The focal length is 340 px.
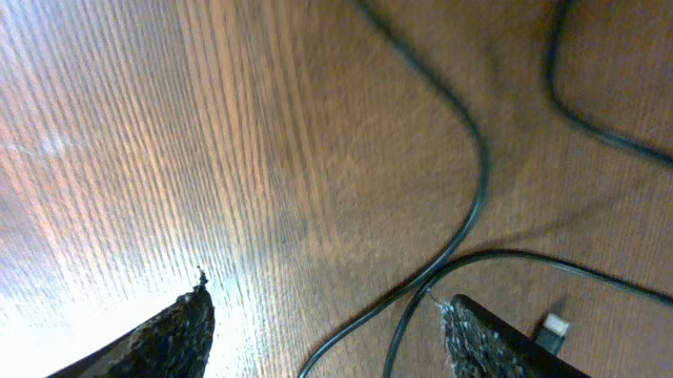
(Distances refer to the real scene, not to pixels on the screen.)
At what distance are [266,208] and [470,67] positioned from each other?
0.276 ft

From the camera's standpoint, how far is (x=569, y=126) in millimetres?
117

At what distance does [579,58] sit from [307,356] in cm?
15.4

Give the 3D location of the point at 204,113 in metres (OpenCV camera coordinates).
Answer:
(-0.044, -0.025, 0.112)

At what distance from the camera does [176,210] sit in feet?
0.405

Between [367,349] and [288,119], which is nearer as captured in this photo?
[288,119]

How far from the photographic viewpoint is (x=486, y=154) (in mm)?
120

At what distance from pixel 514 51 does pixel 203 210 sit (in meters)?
0.118

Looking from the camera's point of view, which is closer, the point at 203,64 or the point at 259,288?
the point at 203,64

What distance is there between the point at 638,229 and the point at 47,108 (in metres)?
0.218

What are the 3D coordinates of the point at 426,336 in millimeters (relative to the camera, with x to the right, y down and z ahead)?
(39, 65, 150)

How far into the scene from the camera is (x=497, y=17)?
0.104 m

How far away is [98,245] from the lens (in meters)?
0.128

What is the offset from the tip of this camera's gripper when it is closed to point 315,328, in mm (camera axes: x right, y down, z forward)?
(-8, 25, 50)

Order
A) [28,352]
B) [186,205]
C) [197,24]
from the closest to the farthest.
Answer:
[197,24]
[186,205]
[28,352]

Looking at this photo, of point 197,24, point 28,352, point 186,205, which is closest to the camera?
point 197,24

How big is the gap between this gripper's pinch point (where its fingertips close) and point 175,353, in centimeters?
4.1

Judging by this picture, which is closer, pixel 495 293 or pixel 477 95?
pixel 477 95

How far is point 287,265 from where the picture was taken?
0.438 ft

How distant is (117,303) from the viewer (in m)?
0.137

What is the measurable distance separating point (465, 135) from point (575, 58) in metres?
0.042

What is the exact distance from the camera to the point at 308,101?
0.366ft

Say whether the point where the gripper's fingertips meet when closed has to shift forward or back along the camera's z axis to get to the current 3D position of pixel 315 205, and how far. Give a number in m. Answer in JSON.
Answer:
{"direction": "forward", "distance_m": 0.030}

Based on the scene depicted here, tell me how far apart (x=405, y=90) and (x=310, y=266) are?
7.4 centimetres

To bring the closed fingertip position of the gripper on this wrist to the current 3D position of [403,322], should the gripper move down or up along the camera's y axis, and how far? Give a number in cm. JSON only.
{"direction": "down", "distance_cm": 2.3}

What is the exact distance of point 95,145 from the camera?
11.4cm

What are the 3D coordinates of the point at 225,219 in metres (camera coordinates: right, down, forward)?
(-0.041, 0.011, 0.126)
